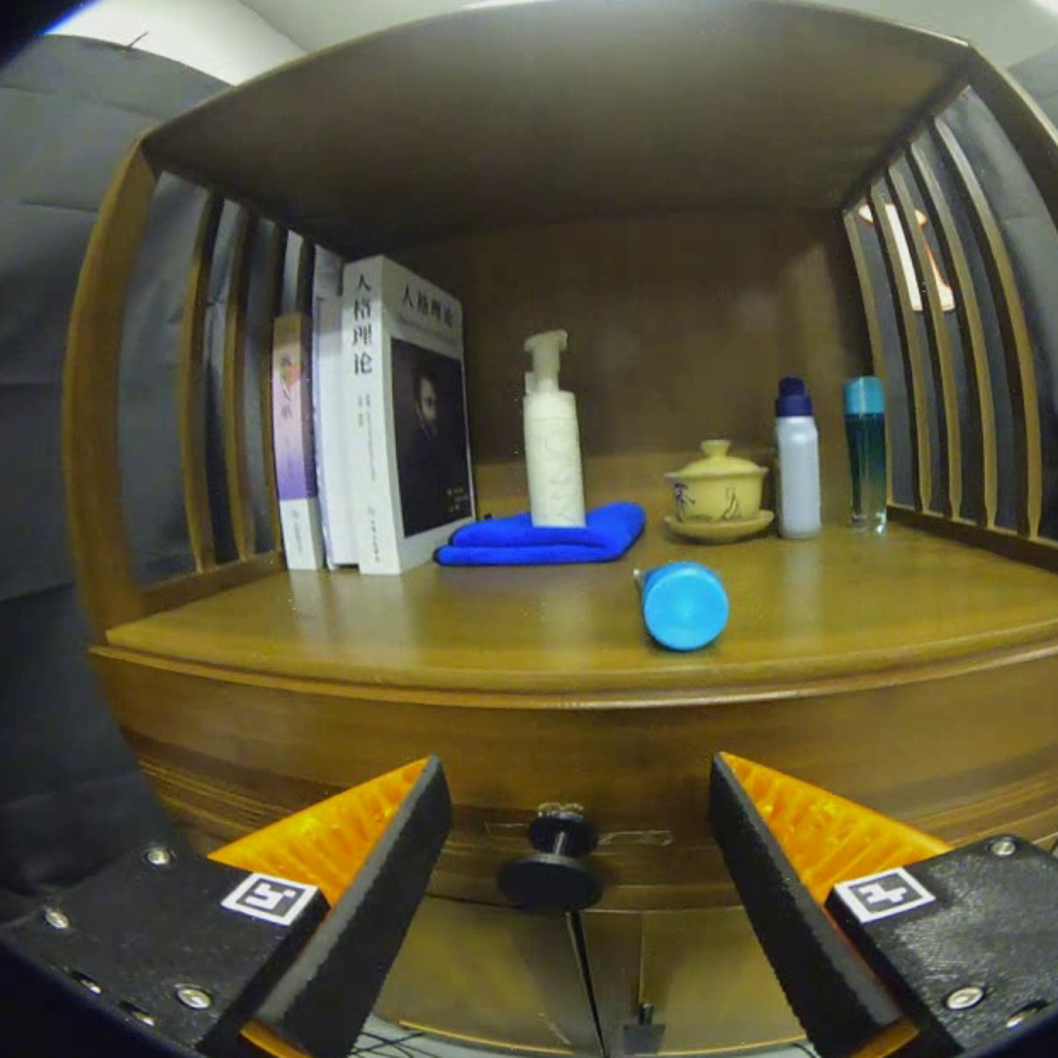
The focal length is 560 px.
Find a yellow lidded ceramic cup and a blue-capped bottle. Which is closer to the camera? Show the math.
Yellow lidded ceramic cup: pixel (717, 491), depth ≈ 39.9 cm
Blue-capped bottle: pixel (683, 607), depth ≈ 19.7 cm
Depths: 19.7 < 39.9
Closer: blue-capped bottle
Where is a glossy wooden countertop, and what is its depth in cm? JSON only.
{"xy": [427, 627], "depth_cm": 25.5}
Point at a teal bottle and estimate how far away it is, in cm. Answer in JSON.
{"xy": [863, 452], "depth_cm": 41.2}
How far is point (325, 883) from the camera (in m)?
0.079
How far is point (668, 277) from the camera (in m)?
0.493
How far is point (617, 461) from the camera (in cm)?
53.1
